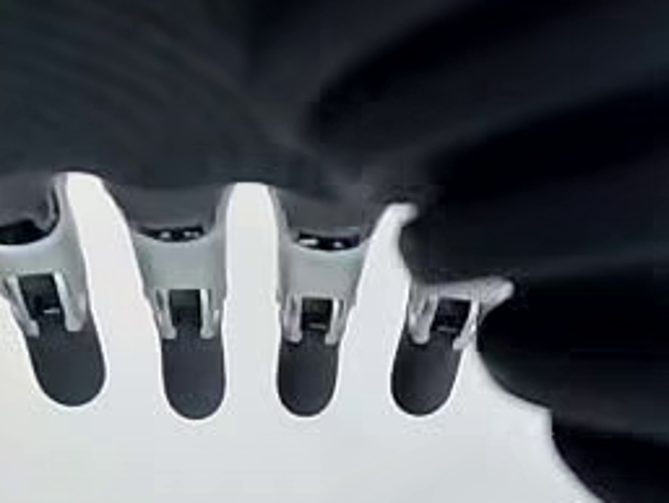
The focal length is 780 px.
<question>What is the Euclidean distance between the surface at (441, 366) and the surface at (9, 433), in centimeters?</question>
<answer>38.5 centimeters.</answer>
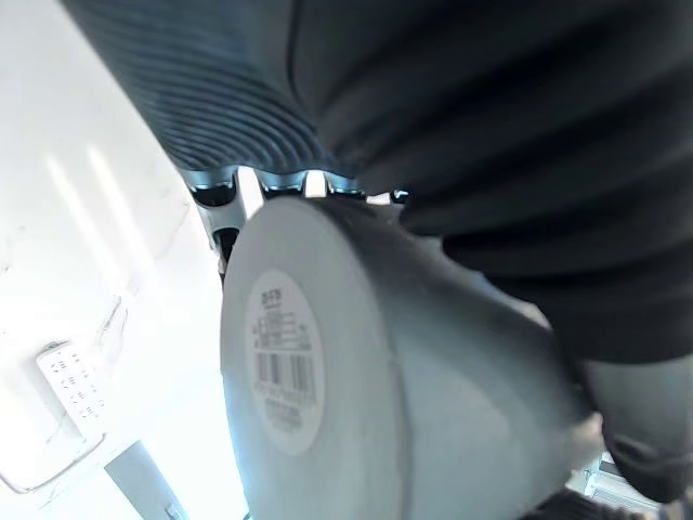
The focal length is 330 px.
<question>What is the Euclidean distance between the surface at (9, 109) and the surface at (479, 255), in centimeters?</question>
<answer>71.8 centimeters.</answer>
